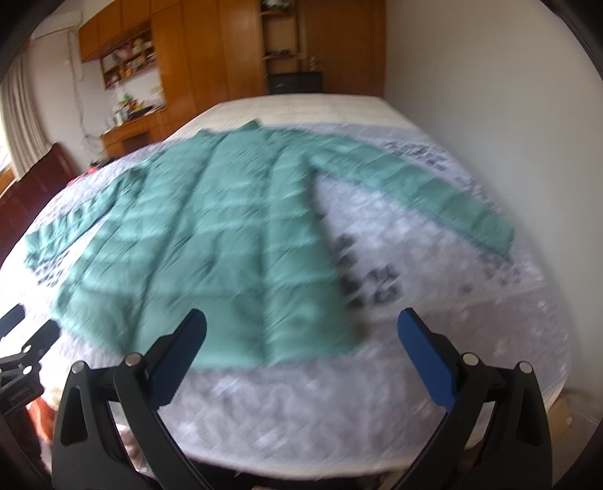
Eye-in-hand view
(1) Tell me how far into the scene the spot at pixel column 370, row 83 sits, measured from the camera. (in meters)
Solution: About 2.211 m.
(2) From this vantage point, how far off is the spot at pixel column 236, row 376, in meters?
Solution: About 0.194 m.
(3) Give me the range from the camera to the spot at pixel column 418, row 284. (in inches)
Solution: About 10.1 in.
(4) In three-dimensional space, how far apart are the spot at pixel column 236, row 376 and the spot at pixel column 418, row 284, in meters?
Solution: About 0.229 m.
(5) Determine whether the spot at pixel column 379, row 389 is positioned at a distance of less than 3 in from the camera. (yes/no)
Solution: No.
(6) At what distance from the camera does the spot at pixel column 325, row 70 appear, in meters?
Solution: About 2.120 m.
